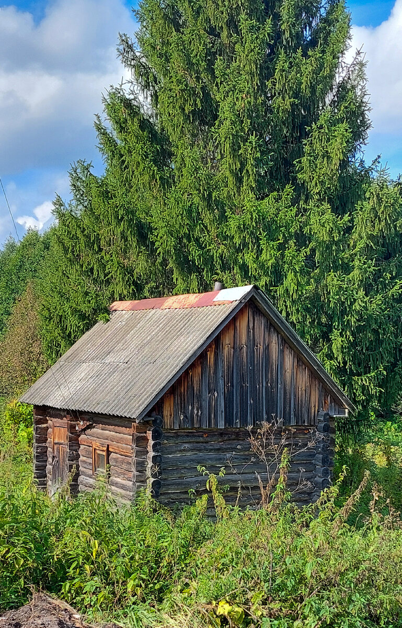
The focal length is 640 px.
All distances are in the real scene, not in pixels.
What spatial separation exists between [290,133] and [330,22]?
3714mm

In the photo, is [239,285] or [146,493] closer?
[146,493]

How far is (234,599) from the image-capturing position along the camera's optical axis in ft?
23.6

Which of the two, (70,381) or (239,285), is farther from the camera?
(239,285)

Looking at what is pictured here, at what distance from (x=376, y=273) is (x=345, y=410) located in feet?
17.5

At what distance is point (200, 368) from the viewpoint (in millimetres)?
12516

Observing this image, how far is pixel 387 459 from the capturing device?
20688 mm

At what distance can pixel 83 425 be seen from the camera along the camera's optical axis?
47.1 ft

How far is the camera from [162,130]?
2189cm

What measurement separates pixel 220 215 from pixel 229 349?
7004mm

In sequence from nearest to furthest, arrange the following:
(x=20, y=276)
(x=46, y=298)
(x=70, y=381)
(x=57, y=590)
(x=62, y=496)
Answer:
(x=57, y=590)
(x=62, y=496)
(x=70, y=381)
(x=46, y=298)
(x=20, y=276)

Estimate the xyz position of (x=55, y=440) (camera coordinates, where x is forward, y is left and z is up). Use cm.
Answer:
(1606, 363, -315)

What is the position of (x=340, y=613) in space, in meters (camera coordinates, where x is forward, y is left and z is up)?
(7.26, -1.57, -3.38)

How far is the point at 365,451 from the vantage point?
70.1ft

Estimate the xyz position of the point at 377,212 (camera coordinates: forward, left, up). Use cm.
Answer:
(1734, -474, 273)

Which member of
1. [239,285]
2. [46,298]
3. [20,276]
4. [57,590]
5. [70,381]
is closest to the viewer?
[57,590]

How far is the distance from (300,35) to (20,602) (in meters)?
18.0

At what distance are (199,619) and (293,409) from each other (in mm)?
6831

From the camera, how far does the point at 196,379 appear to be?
12.5 m

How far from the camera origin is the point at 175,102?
67.4 ft

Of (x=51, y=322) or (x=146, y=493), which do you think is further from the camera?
(x=51, y=322)

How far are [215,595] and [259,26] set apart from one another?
1739 cm

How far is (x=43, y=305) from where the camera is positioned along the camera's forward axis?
2138 centimetres
